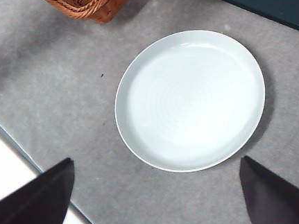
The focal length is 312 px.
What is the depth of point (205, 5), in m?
0.447
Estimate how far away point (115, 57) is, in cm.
46.4
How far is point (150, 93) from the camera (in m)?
0.413
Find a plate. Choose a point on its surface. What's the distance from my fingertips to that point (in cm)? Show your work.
Where the fingertips would meet: at (159, 167), depth ≈ 12.3 cm
Plate: at (191, 100), depth ≈ 38.9 cm
Forward = object depth - fingertip depth = 38.9 - 12.3 = 26.6 cm
Right of the fingertips ≈ 4.2 cm
Down from the fingertips ≈ -1.9 cm
Distance = √(forward² + right² + down²) = √(26.6² + 4.2² + (-1.9)²) = 27.0 cm
